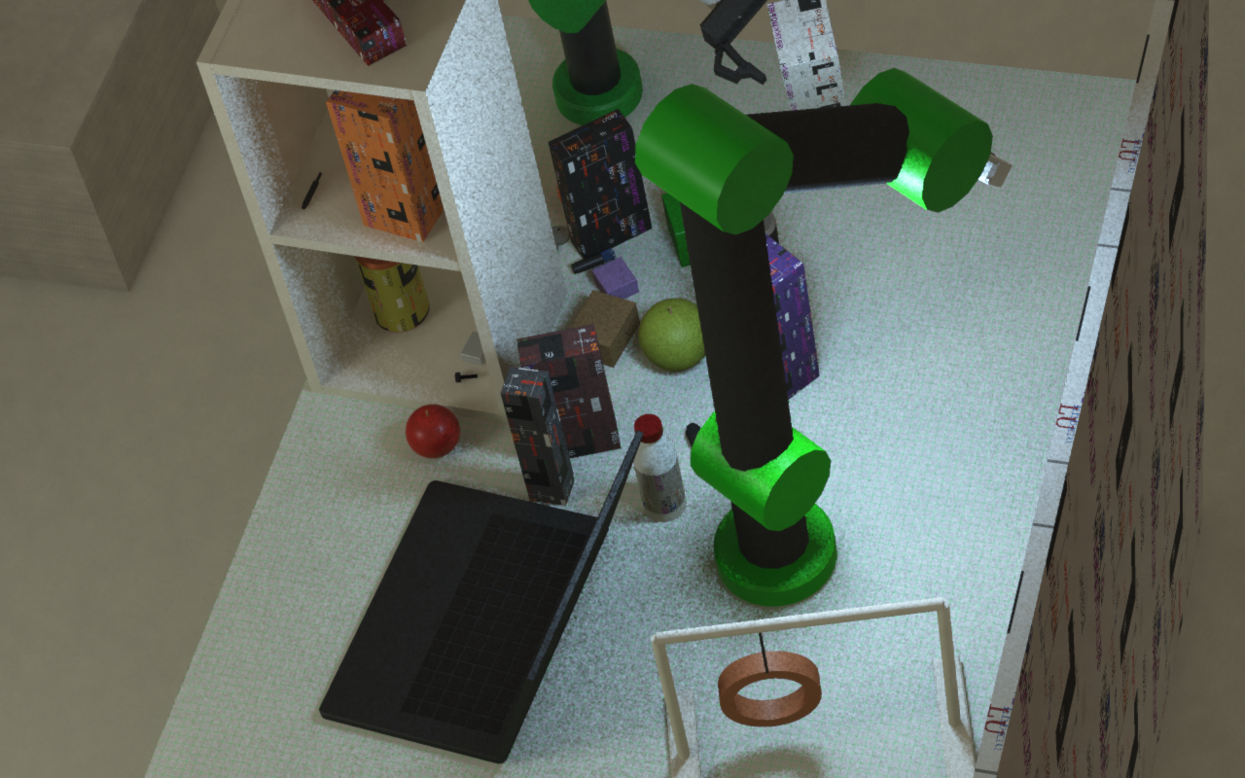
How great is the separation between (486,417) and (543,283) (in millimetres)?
165

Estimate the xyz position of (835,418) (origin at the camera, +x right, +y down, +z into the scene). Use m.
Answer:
(0.237, 0.033, 3.524)

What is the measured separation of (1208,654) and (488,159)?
1477mm

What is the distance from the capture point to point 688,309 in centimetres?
355.4

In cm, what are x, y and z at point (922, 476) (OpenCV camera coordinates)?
(32.7, 9.5, 346.0)

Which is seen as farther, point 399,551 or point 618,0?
point 618,0

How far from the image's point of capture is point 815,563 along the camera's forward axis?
3.366 m

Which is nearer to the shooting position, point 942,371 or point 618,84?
point 942,371

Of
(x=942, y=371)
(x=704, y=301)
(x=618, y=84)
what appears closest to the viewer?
(x=704, y=301)

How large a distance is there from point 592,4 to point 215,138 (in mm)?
1617

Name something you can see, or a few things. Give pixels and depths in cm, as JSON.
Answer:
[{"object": "box", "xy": [576, 386], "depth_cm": 344.2}]

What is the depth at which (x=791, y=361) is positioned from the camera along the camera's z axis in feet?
11.501

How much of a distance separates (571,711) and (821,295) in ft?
1.992

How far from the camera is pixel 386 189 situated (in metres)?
3.337

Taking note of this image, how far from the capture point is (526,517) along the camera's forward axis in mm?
3484

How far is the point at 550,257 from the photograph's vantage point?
360.9 centimetres

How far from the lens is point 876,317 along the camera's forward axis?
3604 millimetres

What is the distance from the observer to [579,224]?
366.4 cm
